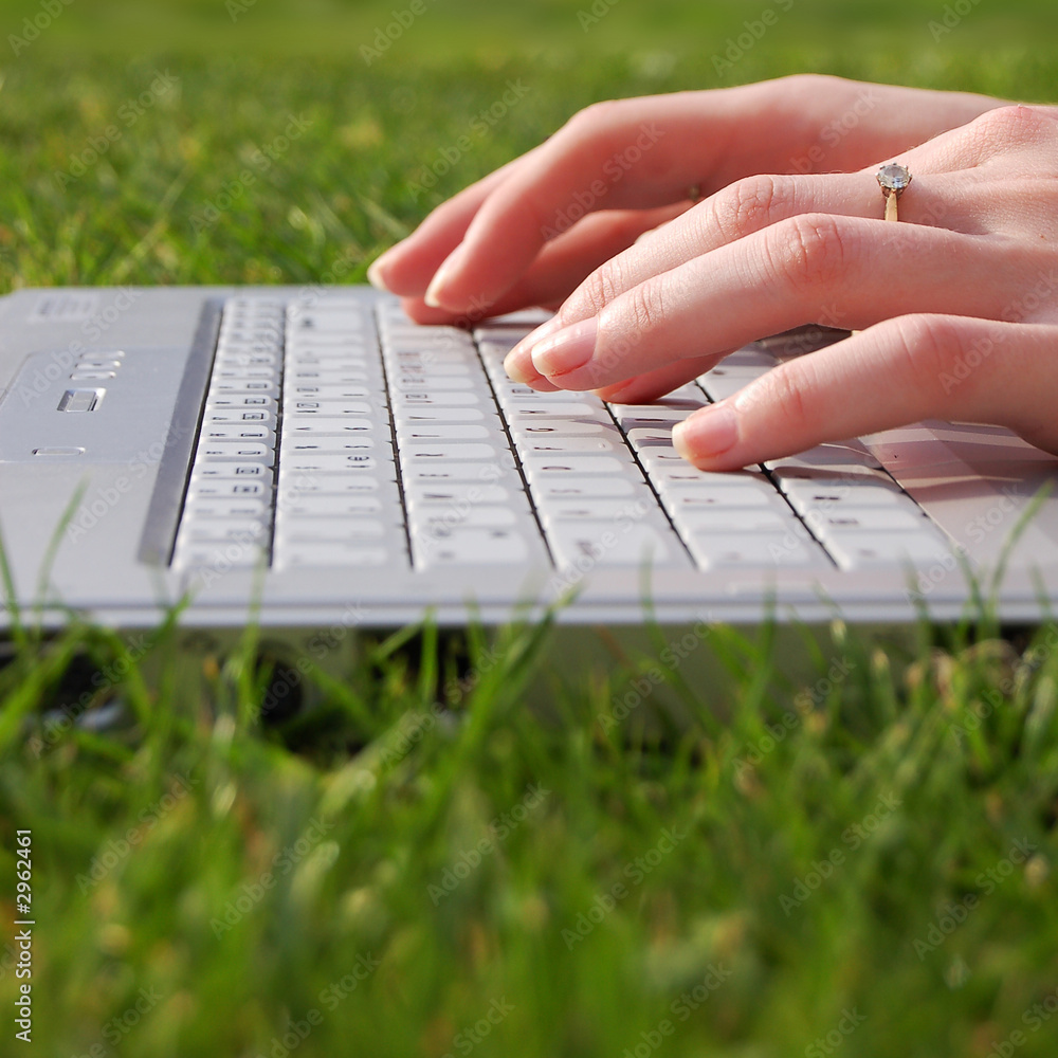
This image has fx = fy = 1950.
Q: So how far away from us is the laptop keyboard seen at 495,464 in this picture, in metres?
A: I'd say 0.288m.
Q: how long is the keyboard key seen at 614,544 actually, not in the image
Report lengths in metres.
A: 0.018m or so.
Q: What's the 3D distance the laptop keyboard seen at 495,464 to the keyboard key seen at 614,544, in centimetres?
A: I get 3.6cm.
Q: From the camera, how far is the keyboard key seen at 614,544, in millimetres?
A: 258mm.
